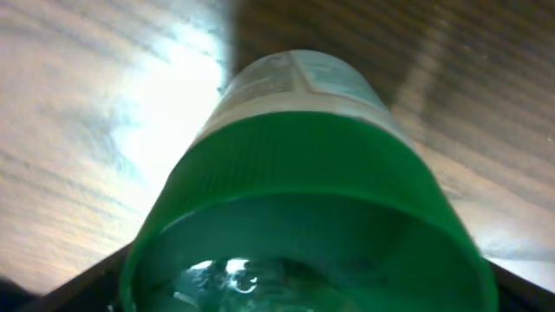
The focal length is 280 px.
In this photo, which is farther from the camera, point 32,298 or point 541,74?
point 32,298

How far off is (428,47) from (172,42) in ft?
0.317

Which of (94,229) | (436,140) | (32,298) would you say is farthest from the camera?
(32,298)

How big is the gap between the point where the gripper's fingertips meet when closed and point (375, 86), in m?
0.076

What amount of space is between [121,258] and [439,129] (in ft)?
0.412

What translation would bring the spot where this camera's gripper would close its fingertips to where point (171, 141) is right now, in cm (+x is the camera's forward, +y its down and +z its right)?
(3.6, -4.1, -4.8)

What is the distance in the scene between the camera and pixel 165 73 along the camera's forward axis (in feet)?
0.375

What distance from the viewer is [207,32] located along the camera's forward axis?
0.345ft

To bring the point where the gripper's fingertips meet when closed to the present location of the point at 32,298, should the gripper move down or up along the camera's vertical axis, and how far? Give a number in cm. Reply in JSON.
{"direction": "down", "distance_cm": 7.4}

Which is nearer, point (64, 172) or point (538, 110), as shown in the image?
point (538, 110)

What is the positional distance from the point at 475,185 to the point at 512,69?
2.18 inches

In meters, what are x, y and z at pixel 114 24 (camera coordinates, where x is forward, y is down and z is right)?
(0.106, -0.049, -0.061)

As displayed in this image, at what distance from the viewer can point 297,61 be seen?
0.094 metres

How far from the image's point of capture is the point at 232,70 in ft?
0.368

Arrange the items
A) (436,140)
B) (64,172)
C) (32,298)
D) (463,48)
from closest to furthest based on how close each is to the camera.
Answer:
(463,48) → (436,140) → (64,172) → (32,298)

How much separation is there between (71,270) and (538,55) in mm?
277

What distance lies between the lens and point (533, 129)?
117mm

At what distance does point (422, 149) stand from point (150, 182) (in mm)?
133

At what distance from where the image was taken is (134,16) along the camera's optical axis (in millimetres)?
104

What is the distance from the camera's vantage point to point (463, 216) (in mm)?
144

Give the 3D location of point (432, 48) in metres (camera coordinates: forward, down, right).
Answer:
(0.103, -0.039, 0.058)

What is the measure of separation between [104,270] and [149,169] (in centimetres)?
7.8

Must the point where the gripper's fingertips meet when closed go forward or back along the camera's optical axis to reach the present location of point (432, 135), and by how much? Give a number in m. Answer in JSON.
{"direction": "forward", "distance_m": 0.026}

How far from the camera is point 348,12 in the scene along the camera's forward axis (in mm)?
99

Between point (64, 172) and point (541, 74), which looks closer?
point (541, 74)

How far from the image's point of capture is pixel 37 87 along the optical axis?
121mm

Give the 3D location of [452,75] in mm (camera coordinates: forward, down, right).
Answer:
(108, -31, 68)
